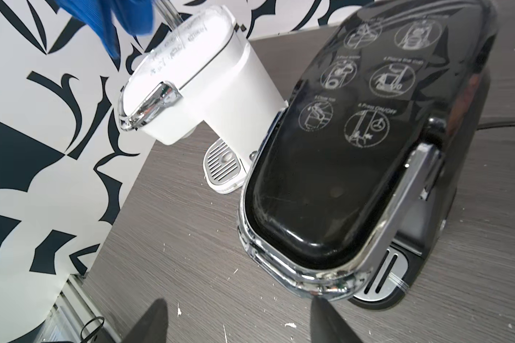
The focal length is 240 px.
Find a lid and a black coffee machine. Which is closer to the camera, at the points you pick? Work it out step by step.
Lid: pixel (189, 47), depth ≈ 28.9 cm
Black coffee machine: pixel (348, 193), depth ≈ 12.8 cm
Depths: 12.8 < 28.9
Closer: black coffee machine
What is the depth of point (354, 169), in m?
0.130
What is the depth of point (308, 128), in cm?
15.3
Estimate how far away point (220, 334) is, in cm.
37.4
